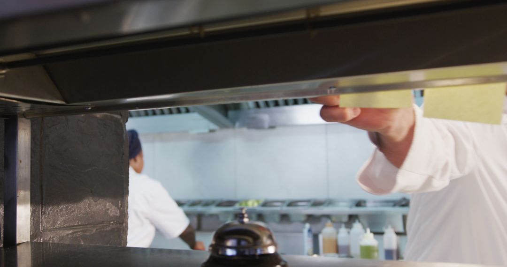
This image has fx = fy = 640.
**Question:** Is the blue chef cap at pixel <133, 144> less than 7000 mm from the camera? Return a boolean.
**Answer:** true

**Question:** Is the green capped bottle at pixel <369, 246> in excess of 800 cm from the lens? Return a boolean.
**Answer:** false

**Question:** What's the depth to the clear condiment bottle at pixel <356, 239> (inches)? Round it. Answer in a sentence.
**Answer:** Seen from the camera, the clear condiment bottle at pixel <356, 239> lies at a depth of 147 in.

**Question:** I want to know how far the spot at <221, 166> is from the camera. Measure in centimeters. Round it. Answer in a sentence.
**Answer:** From the viewpoint of this photo, the spot at <221, 166> is 432 cm away.

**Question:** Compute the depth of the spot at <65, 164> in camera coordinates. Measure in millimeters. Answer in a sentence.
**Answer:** The spot at <65, 164> appears at a camera distance of 2157 mm.

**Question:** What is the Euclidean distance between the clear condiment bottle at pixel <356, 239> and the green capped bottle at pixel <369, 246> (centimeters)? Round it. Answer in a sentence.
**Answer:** The 3D distance between the clear condiment bottle at pixel <356, 239> and the green capped bottle at pixel <369, 246> comes to 19 cm.

